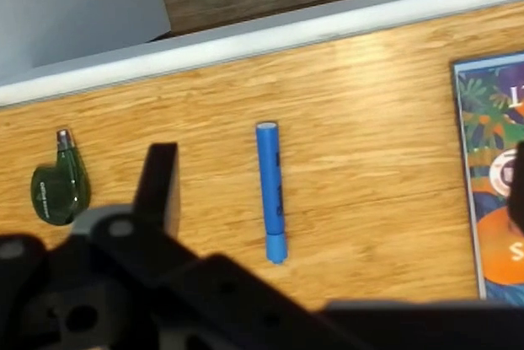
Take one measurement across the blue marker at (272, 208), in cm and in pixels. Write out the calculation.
Physical span ≈ 12.3 cm
Edges: (266, 122), (277, 264)
Span in the image = √((277 - 266)² + (264 - 122)²) = 142 px
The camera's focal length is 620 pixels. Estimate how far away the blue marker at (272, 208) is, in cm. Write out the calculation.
Distance = focal length · physical span / span in the image = 620 · 12.3 / 142 = 53.7 cm
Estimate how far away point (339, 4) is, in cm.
50.5
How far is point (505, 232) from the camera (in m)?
0.460
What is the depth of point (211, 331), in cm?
8.5
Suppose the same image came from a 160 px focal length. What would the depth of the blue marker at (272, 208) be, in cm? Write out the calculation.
Distance = focal length · physical span / span in the image = 160 · 12.3 / 142 = 13.9 cm
